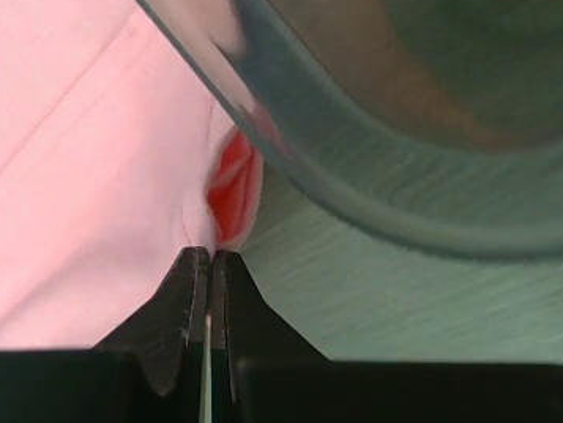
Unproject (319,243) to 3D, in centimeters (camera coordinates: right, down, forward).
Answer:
(1.2, 1.1, 21.4)

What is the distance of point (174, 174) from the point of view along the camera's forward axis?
211mm

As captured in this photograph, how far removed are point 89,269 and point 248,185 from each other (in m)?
0.109

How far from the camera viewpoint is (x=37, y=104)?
24.6 cm

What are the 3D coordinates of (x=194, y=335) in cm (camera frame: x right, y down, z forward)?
(-1.3, 1.8, 9.1)

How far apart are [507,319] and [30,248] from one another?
0.666 feet

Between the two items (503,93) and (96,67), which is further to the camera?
(96,67)

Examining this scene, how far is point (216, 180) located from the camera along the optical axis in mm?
175

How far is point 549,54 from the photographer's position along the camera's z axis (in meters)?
0.162

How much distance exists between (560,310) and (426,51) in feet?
0.271

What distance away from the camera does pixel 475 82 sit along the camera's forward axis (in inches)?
6.79

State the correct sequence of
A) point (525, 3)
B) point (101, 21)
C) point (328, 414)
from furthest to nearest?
1. point (101, 21)
2. point (525, 3)
3. point (328, 414)

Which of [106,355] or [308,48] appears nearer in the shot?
[106,355]

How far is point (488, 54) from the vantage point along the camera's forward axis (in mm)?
168

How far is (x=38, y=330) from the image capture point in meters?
0.296

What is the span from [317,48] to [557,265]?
0.305 ft

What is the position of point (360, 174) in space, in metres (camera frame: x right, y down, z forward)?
(0.024, -0.011, 0.192)

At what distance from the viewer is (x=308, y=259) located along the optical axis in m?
0.219

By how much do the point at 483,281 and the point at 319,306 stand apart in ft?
0.191

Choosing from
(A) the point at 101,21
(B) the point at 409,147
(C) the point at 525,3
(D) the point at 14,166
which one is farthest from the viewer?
(D) the point at 14,166

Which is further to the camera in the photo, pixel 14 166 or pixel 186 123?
pixel 14 166

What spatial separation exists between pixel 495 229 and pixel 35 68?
0.595 ft

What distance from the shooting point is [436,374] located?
36 millimetres
